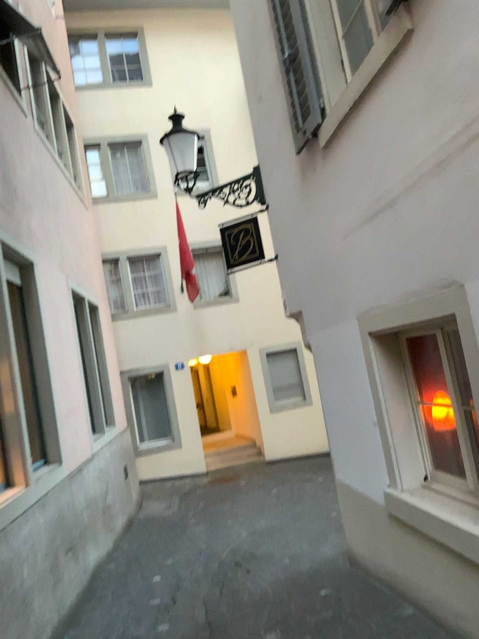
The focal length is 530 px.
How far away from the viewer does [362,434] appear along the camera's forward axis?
152 inches

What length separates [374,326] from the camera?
327 cm

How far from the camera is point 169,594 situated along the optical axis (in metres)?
4.88

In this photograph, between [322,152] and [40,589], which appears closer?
[322,152]

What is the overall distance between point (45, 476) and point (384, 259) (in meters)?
3.52

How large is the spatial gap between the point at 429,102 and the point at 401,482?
2.28 meters

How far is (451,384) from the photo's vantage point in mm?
2678

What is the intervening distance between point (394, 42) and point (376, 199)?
2.63ft

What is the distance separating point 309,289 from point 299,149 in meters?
1.18

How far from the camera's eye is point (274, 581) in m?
4.67

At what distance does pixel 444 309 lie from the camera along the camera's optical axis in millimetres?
2531

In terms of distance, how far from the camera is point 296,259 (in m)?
4.84

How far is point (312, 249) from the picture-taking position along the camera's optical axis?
434 cm

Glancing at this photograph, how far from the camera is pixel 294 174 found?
14.4 feet

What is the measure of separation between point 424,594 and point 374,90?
9.69 ft

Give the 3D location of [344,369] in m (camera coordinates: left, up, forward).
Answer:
(-0.78, -0.42, 3.94)

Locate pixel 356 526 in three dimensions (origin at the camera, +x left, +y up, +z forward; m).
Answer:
(-0.94, -1.69, 4.23)

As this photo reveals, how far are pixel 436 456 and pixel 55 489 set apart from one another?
3.20 metres

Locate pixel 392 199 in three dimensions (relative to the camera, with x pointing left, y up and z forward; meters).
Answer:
(-0.82, 0.60, 2.86)
